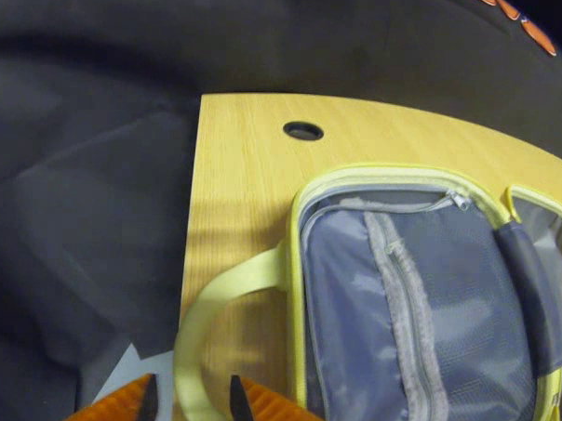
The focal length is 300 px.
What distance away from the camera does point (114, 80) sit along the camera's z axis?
37.5 cm

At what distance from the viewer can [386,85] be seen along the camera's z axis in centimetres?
45.6

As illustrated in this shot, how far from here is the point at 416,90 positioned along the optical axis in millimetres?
464

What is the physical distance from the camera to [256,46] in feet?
1.33

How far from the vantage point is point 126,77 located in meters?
0.38

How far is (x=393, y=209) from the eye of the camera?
26.2 cm

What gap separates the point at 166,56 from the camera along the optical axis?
0.38 meters

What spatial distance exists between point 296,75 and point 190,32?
0.593 ft

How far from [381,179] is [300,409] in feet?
0.69

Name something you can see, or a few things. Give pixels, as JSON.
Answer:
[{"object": "suitcase", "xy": [420, 324]}]

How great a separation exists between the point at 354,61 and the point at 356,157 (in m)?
0.20

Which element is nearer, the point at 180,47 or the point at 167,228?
the point at 180,47

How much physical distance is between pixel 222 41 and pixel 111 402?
49.8 centimetres

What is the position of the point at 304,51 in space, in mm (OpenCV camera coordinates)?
(57, -282, 407)

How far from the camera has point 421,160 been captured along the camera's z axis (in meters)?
0.38

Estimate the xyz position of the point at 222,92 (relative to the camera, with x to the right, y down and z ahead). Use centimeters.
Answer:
(-8.4, -23.1, 46.7)
